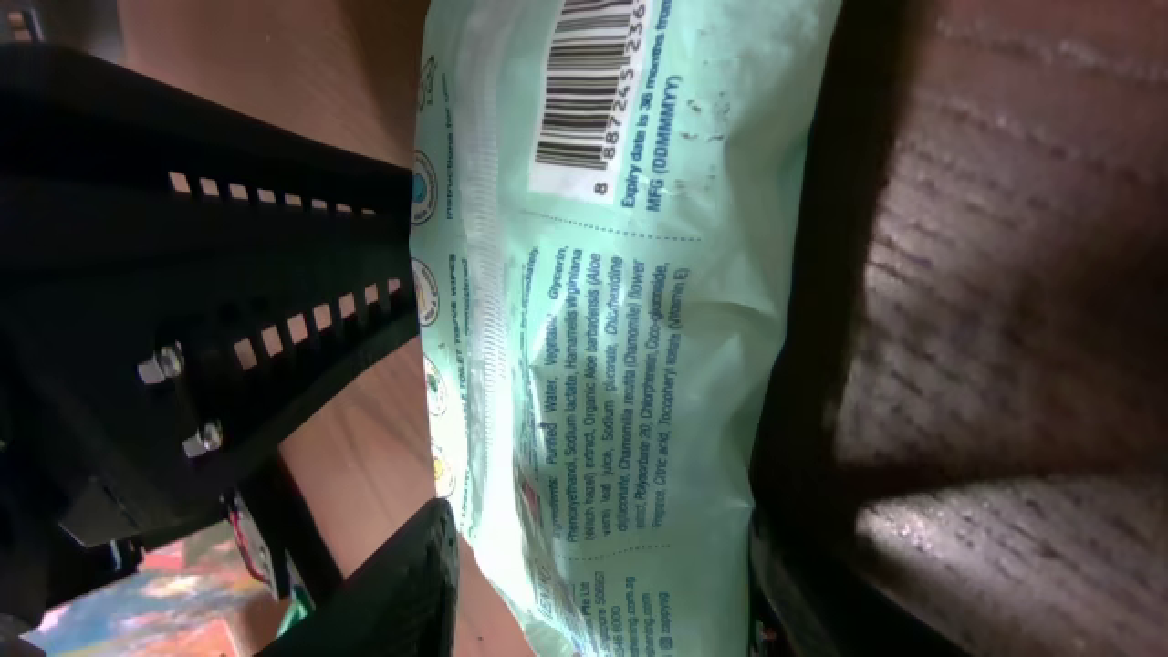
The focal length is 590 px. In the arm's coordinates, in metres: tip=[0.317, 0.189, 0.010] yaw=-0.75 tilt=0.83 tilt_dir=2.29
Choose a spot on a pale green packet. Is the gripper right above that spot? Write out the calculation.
Pale green packet: at (614, 110)
Going straight down, the gripper lands at: (577, 543)
Gap right in the picture: about 0.009 m
Gap up in the picture: about 0.065 m
Picture right, in the arm's axes = (cos(yaw), sin(yaw)) = (cos(-0.75), sin(-0.75)) = (0.732, -0.682)
Picture up, in the arm's axes = (-sin(yaw), cos(yaw)) = (0.682, 0.732)
Move = gap right * picture right + gap up * picture up = 0.009 * (0.732, -0.682) + 0.065 * (0.682, 0.732) = (0.051, 0.041) m
Target = tip + move = (0.317, 0.189) + (0.051, 0.041) = (0.368, 0.230) m
Distance to move = sqrt(0.051^2 + 0.041^2) = 0.065 m
Lined up (within 0.02 m)? 0.065 >= 0.02, so no
